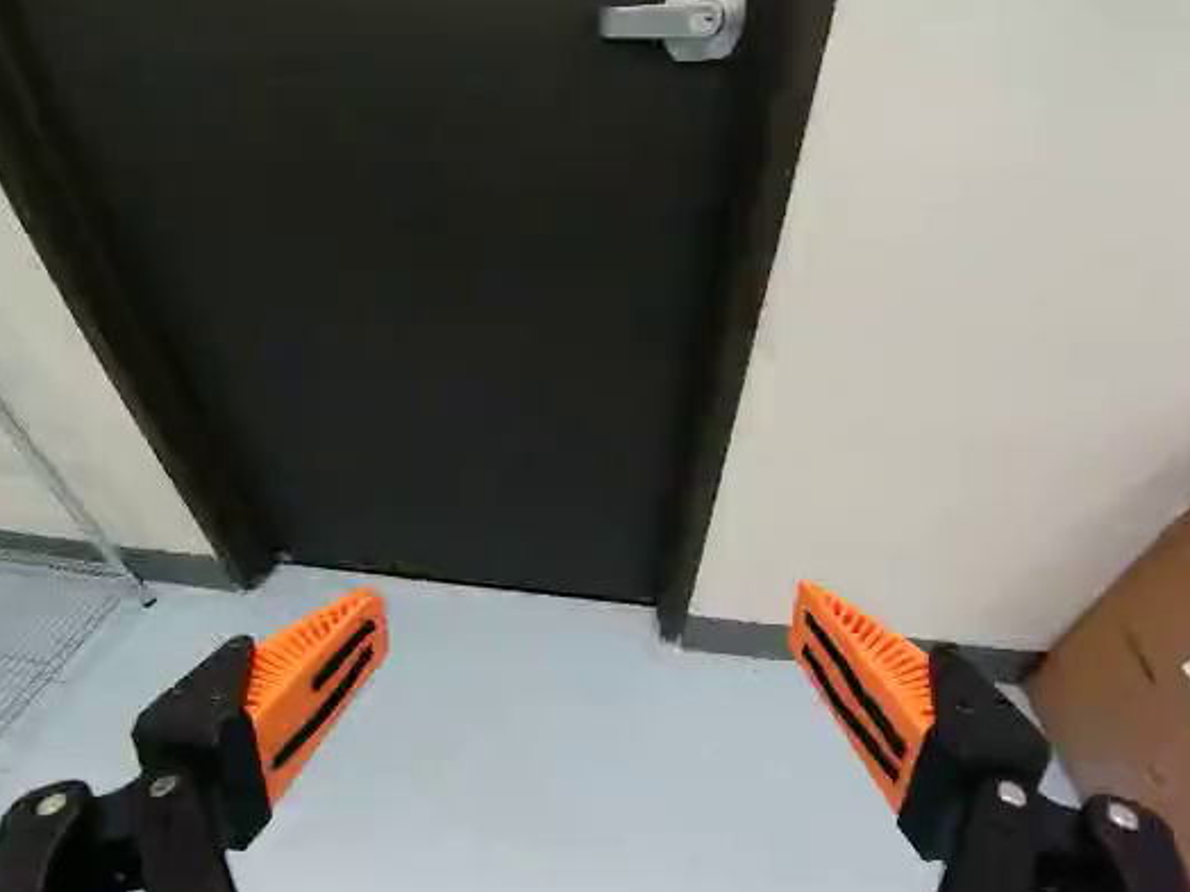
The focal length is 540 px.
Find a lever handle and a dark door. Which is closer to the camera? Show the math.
Lever handle: at (659, 19), depth ≈ 54.1 cm
Dark door: at (398, 273), depth ≈ 77.3 cm
Compare the depths: 54.1 < 77.3
Closer: lever handle
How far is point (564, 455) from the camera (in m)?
0.941
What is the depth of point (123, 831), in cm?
10.0
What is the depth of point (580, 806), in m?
0.881
